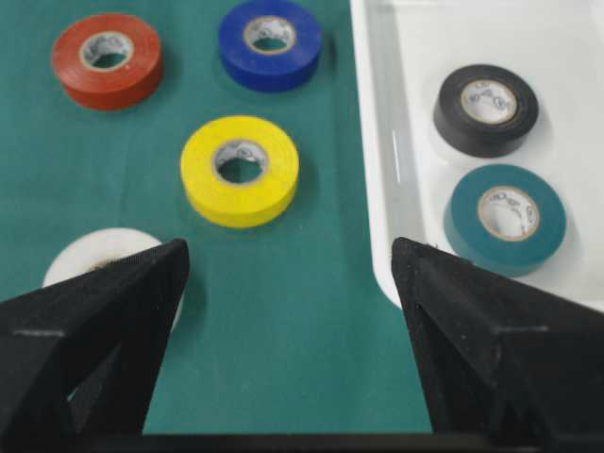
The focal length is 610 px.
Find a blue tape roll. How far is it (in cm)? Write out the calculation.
Pixel: (277, 70)
Edge pixels: (220, 45), (321, 45)
Size in pixels = 321 - 220 = 101 px
Actual size ≈ 7.1 cm
Depth = focal length · actual size / size in pixels = 610 · 7.1 / 101 = 42.9 cm
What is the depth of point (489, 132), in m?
0.40
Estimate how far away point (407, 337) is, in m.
0.35
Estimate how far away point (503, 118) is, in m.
0.40
